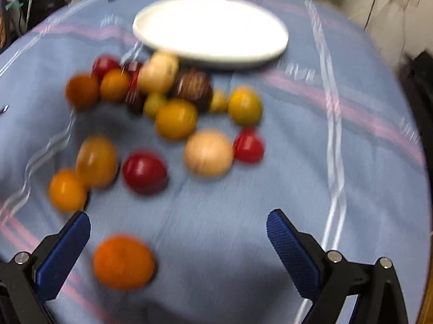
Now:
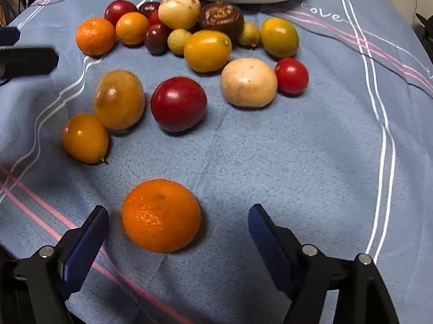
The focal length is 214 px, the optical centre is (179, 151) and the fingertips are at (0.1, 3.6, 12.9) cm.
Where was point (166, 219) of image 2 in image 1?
[125, 268]
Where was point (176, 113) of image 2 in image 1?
[140, 183]
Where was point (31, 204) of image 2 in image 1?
[22, 237]
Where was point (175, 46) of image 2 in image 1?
[149, 113]
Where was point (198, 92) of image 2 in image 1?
[160, 166]
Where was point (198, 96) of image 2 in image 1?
[160, 171]
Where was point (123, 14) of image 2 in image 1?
[108, 71]
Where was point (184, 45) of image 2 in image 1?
[156, 114]
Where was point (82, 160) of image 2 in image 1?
[64, 209]
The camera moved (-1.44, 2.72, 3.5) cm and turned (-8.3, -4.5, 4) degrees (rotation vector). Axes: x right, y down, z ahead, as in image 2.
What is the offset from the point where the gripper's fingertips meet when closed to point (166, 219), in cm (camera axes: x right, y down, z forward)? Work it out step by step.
Same point in image 1: (125, 268)
Lens distortion: too large to triangulate
Depth: about 10.5 cm
Right of the camera: about -0.6 cm
Down from the camera: about 3.5 cm
Offset = (right, down, depth) - fingertips = (-0.6, 3.5, 10.5) - (0.1, 3.6, 12.9) = (-0.7, -0.1, -2.4) cm
Is that point where the fingertips would close? yes
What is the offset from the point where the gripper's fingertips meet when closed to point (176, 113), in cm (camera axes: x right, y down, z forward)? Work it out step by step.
Same point in image 1: (140, 183)
Lens distortion: small
Without the rotation = (140, 183) rotated by (8.3, 4.5, -4) degrees = (159, 154)
Shift in y = 154 - 113 = 41 px
Pixels from centre = 154 - 151 = 3 px
Depth = (focal length * move down - pixels from centre * move ahead) / shift = (214 * 2.72 - 3 * 3.5) / 41 = (582.08 - 10.5) / 41 = 571.58 / 41 = 13.9 cm
Right of the camera = (x - centre x) * depth / focal length = (176 - 179) * 13.9 / 214 = -0.2 cm
Down from the camera = (y - centre y) * depth / focal length = (113 - 151) * 13.9 / 214 = -2.5 cm
Offset = (right, down, depth) - fingertips = (-0.2, -2.5, 13.9) - (0.1, 3.6, 12.9) = (-0.3, -6.1, 1.0) cm
Is that point where the fingertips would close? no
